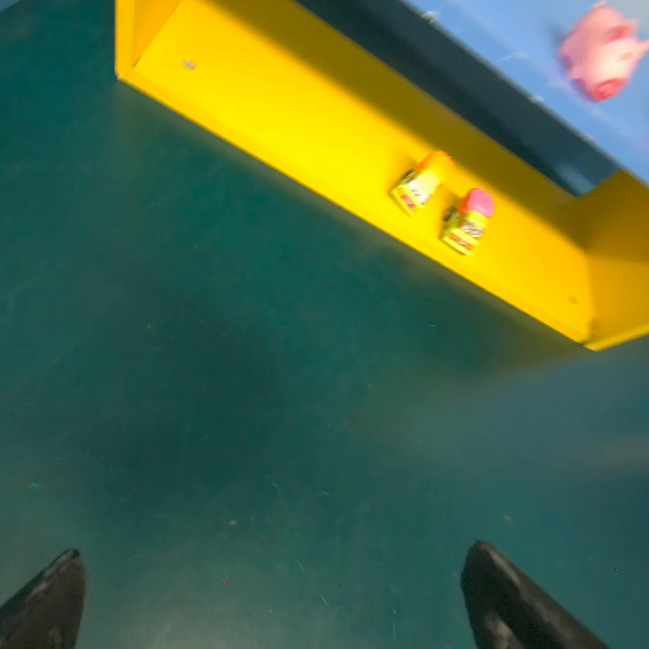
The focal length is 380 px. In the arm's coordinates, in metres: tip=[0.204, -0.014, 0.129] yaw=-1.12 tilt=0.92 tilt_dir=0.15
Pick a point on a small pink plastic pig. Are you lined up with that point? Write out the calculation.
Small pink plastic pig: pixel (600, 50)
Where the gripper would land, going straight down: (183, 541)
Gap right in the picture ≈ 0.182 m
Gap up in the picture ≈ 0.231 m
Picture right, in the arm's axes = (cos(yaw), sin(yaw)) = (cos(-1.12), sin(-1.12)) = (0.436, -0.900)
Picture up, in the arm's axes = (-sin(yaw), cos(yaw)) = (0.900, 0.436)
Move = gap right × picture right + gap up × picture up = 0.182 × (0.436, -0.900) + 0.231 × (0.900, 0.436) = (0.287, -0.063) m
New position = tip + move = (0.204, -0.014) + (0.287, -0.063) = (0.491, -0.077) m
Distance to move = √(0.287² + (-0.063)²) = 0.294 m
Lined up (within 0.02 m)? 0.294 ≥ 0.02, so no
